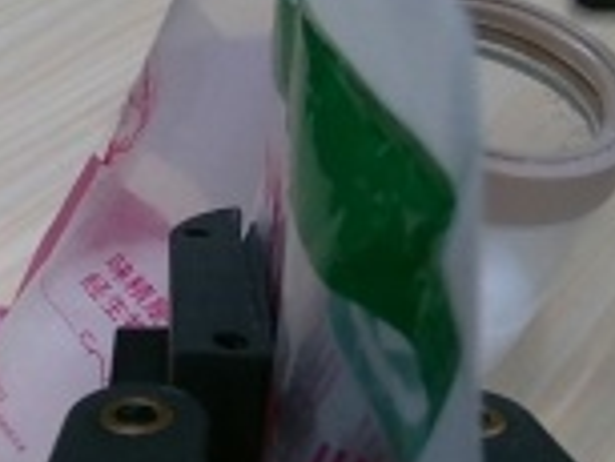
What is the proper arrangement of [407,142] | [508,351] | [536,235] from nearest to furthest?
[407,142] < [536,235] < [508,351]

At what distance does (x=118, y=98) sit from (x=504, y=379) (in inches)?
7.07

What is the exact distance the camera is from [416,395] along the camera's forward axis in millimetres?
66

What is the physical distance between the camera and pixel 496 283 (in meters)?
0.233

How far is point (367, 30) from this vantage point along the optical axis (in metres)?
0.066

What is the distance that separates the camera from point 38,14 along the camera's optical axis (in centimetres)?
37.3

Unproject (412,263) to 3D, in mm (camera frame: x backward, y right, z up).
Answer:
(-66, 7, -2)

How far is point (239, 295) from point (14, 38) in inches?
11.89

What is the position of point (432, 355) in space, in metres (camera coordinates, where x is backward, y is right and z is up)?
(-0.065, 0.009, -0.009)

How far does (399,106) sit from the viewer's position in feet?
0.213

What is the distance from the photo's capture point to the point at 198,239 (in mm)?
109

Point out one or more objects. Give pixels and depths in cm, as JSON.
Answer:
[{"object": "tape roll", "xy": [560, 106], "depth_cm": 25.4}]

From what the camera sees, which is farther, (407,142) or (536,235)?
(536,235)

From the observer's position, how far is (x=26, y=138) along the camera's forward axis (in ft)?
1.040

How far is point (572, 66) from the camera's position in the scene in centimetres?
25.0

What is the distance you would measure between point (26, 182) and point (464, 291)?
0.264 metres
